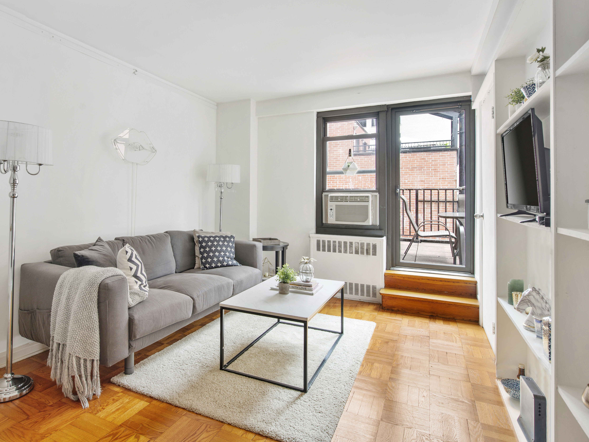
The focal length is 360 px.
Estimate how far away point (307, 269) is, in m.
2.640
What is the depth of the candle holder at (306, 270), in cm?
270.1
